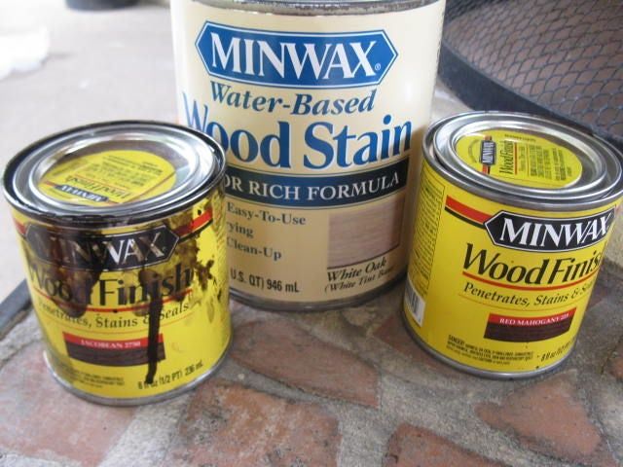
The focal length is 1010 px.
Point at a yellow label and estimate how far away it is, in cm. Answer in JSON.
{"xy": [132, 300], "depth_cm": 35.8}
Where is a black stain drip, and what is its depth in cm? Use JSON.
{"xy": [152, 324], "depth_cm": 36.7}
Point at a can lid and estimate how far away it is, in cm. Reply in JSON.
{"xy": [112, 170], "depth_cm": 37.7}
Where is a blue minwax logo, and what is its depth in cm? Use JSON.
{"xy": [295, 56], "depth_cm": 37.1}
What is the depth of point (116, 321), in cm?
36.2
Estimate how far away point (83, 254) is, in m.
0.346
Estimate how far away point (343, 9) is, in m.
0.363
